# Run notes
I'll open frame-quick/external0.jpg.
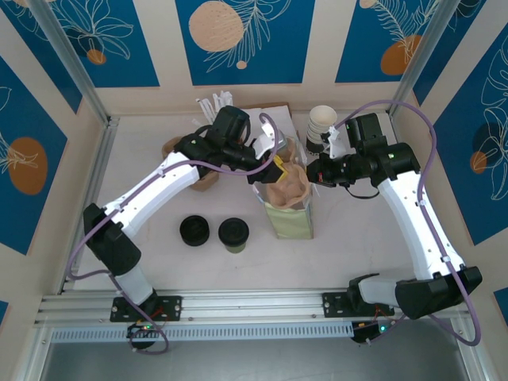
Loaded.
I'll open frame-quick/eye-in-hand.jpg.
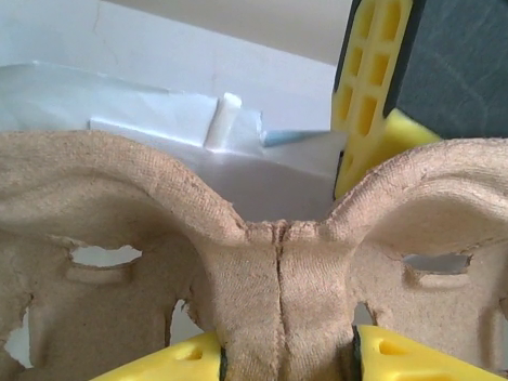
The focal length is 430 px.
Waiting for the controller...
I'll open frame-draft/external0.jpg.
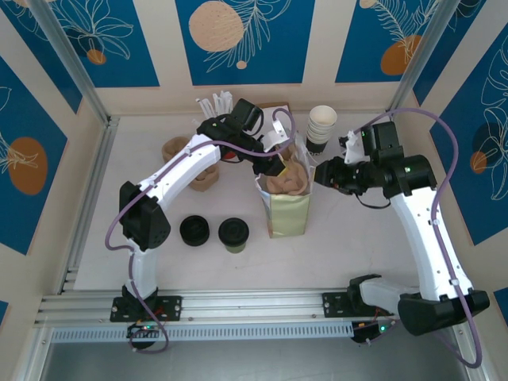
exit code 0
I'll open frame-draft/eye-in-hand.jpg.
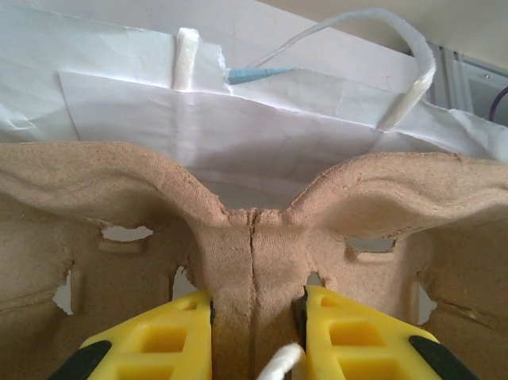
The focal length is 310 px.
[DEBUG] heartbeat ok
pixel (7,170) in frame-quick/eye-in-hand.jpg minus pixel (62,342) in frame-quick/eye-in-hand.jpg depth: -0.026 m
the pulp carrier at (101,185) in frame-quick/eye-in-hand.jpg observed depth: 0.087 m
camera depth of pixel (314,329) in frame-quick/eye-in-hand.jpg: 0.078 m
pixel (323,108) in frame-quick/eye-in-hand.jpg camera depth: 0.550 m
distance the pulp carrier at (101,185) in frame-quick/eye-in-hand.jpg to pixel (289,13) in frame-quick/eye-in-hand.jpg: 0.583 m
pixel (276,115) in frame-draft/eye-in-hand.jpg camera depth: 0.097 m
